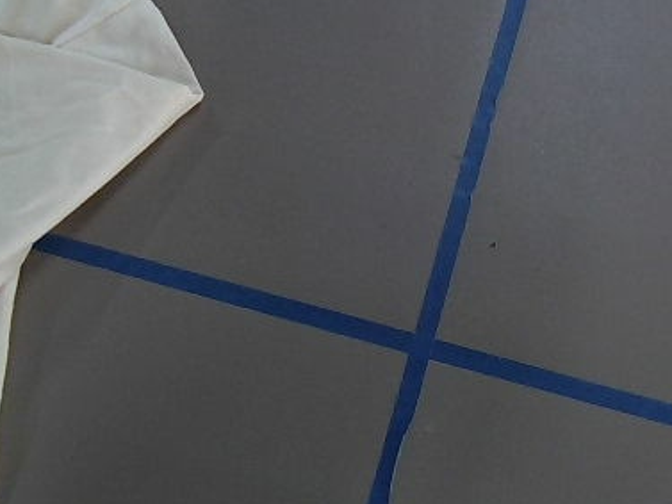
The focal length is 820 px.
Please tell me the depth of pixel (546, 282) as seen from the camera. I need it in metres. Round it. 0.39 m from the camera.
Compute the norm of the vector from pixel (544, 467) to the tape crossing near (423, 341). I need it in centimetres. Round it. Estimated: 8 cm.
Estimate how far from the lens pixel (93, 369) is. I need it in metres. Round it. I'd say 0.40 m.
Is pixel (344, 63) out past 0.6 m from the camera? No.
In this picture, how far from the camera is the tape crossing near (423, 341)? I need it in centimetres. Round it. 39 cm or so.
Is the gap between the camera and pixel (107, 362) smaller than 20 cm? No.
